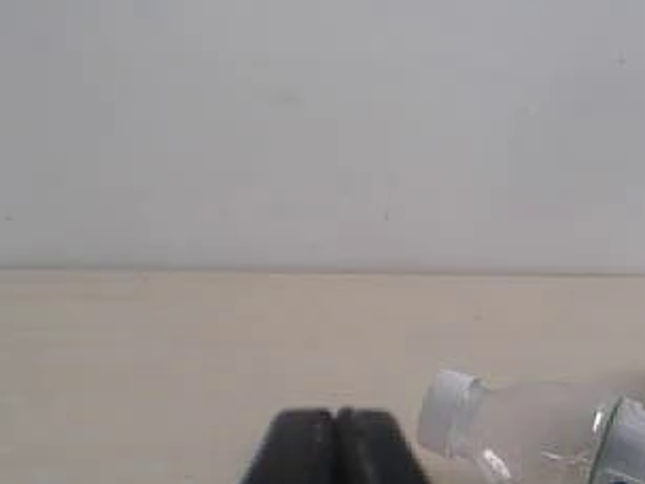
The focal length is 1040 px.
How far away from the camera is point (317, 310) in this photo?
673mm

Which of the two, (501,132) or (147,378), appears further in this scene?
(501,132)

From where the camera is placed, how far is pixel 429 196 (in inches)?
28.14

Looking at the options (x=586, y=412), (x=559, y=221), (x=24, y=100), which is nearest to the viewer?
(x=586, y=412)

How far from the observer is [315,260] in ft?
2.363

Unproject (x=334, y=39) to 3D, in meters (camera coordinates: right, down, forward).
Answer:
(0.007, -0.126, 0.646)

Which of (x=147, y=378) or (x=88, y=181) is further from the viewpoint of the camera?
(x=88, y=181)

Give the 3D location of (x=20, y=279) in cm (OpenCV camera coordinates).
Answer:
(-19.2, 2.3, 66.9)

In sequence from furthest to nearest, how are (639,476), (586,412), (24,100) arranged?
(24,100), (586,412), (639,476)

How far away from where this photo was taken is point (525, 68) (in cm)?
68.2

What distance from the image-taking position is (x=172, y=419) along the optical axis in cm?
54.1

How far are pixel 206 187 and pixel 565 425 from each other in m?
0.286

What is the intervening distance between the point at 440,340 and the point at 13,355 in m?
0.254

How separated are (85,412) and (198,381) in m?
0.067

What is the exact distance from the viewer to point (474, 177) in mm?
715

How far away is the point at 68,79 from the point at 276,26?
0.129 meters

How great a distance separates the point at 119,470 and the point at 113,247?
219 millimetres

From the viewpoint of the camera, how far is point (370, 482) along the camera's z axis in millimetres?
97

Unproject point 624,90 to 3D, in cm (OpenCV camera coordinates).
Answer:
(20.5, -10.3, 70.4)

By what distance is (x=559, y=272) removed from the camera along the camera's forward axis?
30.22 inches

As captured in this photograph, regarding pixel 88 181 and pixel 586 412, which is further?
pixel 88 181

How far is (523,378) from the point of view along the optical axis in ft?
2.038

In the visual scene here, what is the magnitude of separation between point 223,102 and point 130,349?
0.539 feet
